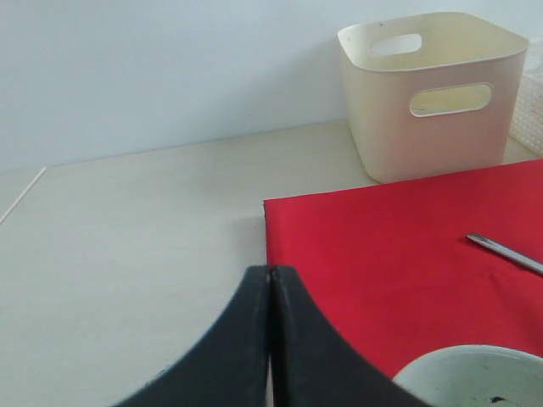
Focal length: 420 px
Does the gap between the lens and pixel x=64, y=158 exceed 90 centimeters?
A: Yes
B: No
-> B
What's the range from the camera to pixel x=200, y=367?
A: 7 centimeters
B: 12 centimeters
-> A
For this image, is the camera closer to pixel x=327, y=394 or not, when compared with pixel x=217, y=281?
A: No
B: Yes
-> B
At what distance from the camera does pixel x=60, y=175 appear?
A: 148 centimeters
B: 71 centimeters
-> B
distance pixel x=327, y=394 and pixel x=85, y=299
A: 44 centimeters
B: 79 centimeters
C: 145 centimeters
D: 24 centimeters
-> A
